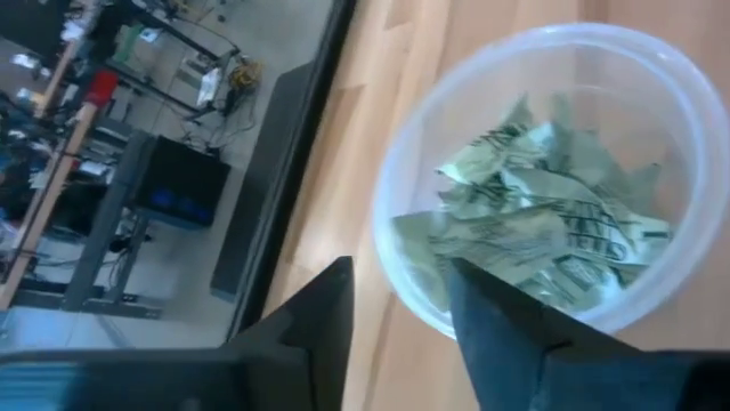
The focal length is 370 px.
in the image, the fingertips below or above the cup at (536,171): below
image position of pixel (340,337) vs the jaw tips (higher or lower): lower
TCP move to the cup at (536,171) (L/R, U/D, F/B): 1.9 inches right / 1.0 inches up / 1.0 inches forward
